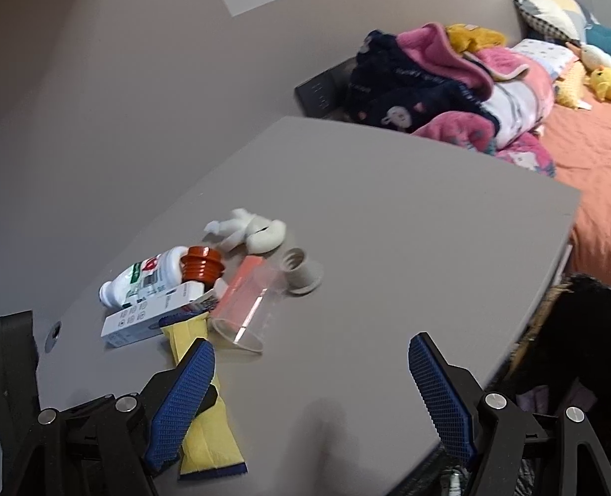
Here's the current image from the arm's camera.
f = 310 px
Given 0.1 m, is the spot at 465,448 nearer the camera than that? Yes.
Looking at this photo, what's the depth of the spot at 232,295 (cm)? 24.3 cm.
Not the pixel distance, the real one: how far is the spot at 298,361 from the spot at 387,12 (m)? 0.748 m.
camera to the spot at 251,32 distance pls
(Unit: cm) 42.3 cm.
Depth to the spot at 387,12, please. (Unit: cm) 54.4 cm.
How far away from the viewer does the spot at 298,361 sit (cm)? 20.2 cm.
